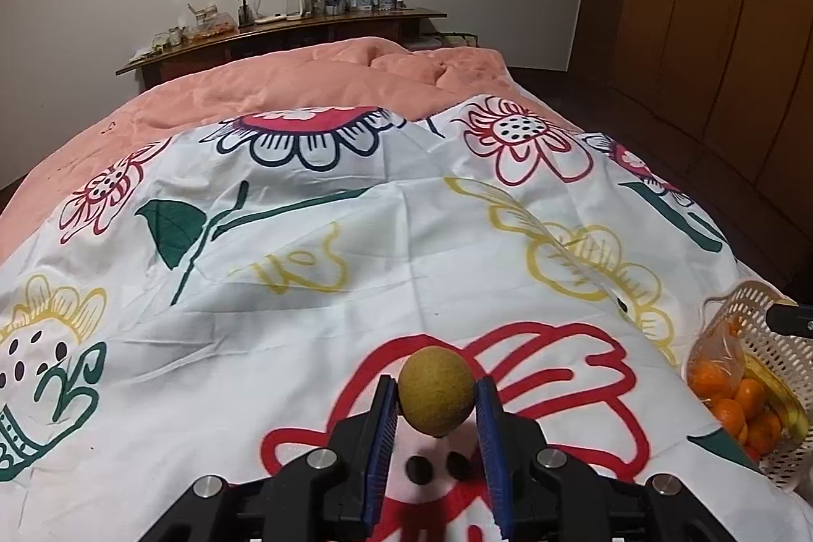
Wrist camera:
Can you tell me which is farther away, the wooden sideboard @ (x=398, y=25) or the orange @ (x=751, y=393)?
The wooden sideboard
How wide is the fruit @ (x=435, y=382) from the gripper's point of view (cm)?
2.4 centimetres
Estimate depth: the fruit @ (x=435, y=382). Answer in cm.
11.3 centimetres
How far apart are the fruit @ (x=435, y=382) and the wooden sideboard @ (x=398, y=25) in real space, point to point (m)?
2.418 metres
